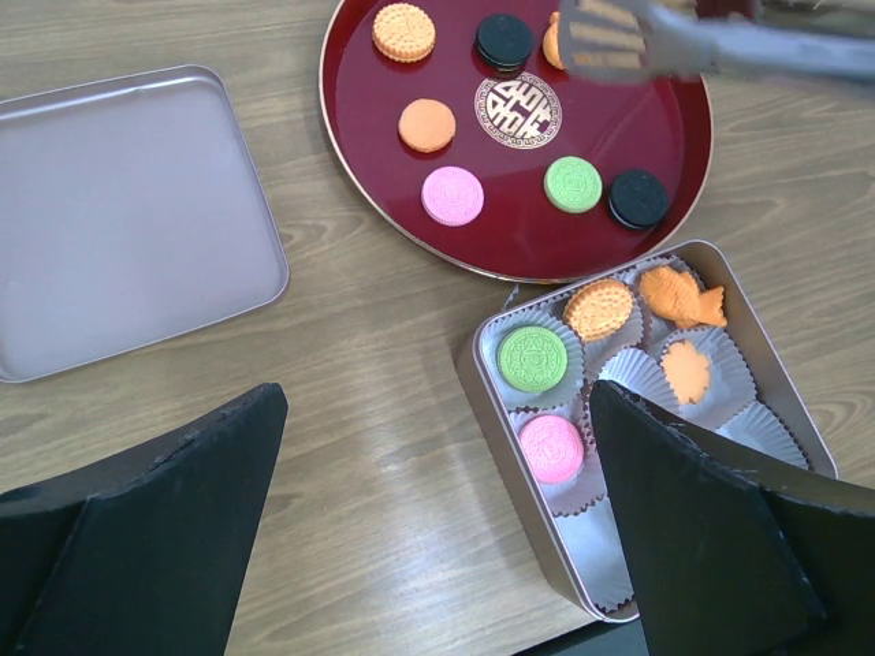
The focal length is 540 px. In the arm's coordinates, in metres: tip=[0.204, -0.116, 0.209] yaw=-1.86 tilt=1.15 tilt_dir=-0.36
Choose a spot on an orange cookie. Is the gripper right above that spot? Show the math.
Orange cookie: at (405, 33)
Where the gripper would land: (393, 440)
Offset right in the picture ≈ 0.002 m
Offset up in the picture ≈ 0.296 m
Picture right, in the arm's axes = (cos(yaw), sin(yaw)) = (cos(-1.86), sin(-1.86)) = (-0.285, -0.958)
Picture up, in the arm's axes = (-sin(yaw), cos(yaw)) = (0.958, -0.285)
Move = offset right * picture right + offset up * picture up = 0.002 * (-0.285, -0.958) + 0.296 * (0.958, -0.285) = (0.283, -0.086) m
Goal = tip + move = (0.204, -0.116) + (0.283, -0.086) = (0.487, -0.202) m
Length of the move = sqrt(0.283^2 + (-0.086)^2) = 0.296 m
Lined up (within 0.02 m)? 0.296 >= 0.02, so no
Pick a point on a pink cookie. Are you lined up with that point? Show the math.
Pink cookie: at (451, 190)
Where the gripper would land: (393, 440)
Offset right in the picture ≈ 0.037 m
Offset up in the picture ≈ 0.173 m
Picture right, in the arm's axes = (cos(yaw), sin(yaw)) = (cos(-1.86), sin(-1.86)) = (-0.285, -0.958)
Picture up, in the arm's axes = (-sin(yaw), cos(yaw)) = (0.958, -0.285)
Move = offset right * picture right + offset up * picture up = 0.037 * (-0.285, -0.958) + 0.173 * (0.958, -0.285) = (0.155, -0.085) m
Goal = tip + move = (0.204, -0.116) + (0.155, -0.085) = (0.359, -0.201) m
Length of the move = sqrt(0.155^2 + (-0.085)^2) = 0.177 m
Lined up (within 0.02 m)? 0.177 >= 0.02, so no
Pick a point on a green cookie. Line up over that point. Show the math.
Green cookie: at (572, 181)
Where the gripper would land: (393, 440)
Offset right in the picture ≈ 0.128 m
Offset up in the picture ≈ 0.187 m
Picture right, in the arm's axes = (cos(yaw), sin(yaw)) = (cos(-1.86), sin(-1.86)) = (-0.285, -0.958)
Picture up, in the arm's axes = (-sin(yaw), cos(yaw)) = (0.958, -0.285)
Move = offset right * picture right + offset up * picture up = 0.128 * (-0.285, -0.958) + 0.187 * (0.958, -0.285) = (0.143, -0.176) m
Goal = tip + move = (0.204, -0.116) + (0.143, -0.176) = (0.347, -0.292) m
Length of the move = sqrt(0.143^2 + (-0.176)^2) = 0.227 m
Lined up before moving (within 0.02 m)? 0.227 >= 0.02, so no
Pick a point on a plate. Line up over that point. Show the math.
Plate: at (517, 123)
Where the gripper would land: (393, 440)
Offset right in the picture ≈ 0.090 m
Offset up in the picture ≈ 0.237 m
Picture right, in the arm's axes = (cos(yaw), sin(yaw)) = (cos(-1.86), sin(-1.86)) = (-0.285, -0.958)
Picture up, in the arm's axes = (-sin(yaw), cos(yaw)) = (0.958, -0.285)
Move = offset right * picture right + offset up * picture up = 0.090 * (-0.285, -0.958) + 0.237 * (0.958, -0.285) = (0.201, -0.154) m
Goal = tip + move = (0.204, -0.116) + (0.201, -0.154) = (0.405, -0.270) m
Length of the move = sqrt(0.201^2 + (-0.154)^2) = 0.253 m
Lined up before moving (within 0.02 m)? 0.253 >= 0.02, so no
